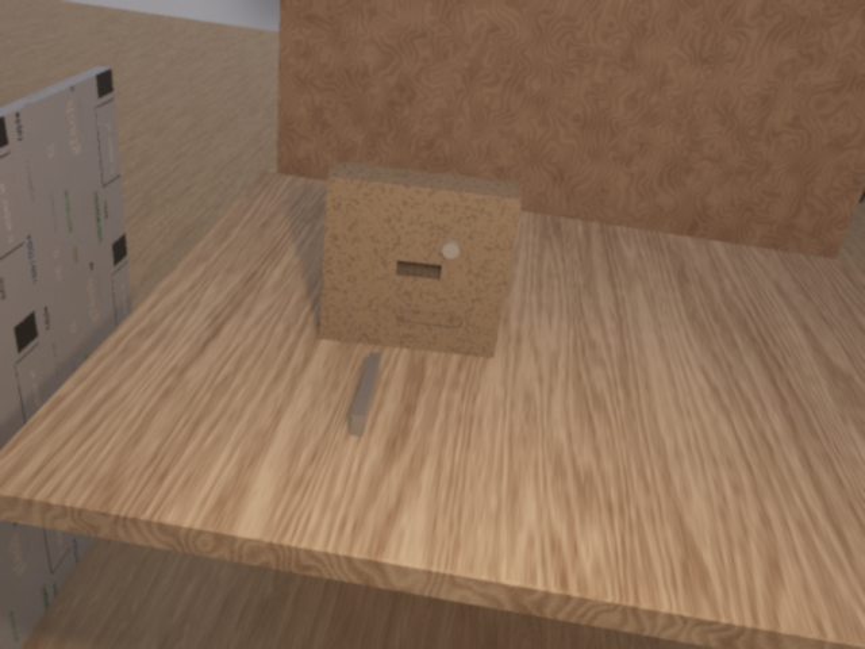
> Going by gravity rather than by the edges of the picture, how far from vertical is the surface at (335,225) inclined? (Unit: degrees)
0 degrees
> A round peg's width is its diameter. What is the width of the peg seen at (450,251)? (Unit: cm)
1.6 centimeters
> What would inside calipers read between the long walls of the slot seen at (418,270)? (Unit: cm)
1.5 centimeters
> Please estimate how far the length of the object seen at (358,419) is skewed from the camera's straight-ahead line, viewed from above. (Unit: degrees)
1 degree
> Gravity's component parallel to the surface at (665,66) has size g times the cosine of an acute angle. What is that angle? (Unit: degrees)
0 degrees
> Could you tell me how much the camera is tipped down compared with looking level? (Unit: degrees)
30 degrees
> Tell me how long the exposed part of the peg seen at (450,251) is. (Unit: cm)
0.9 centimeters
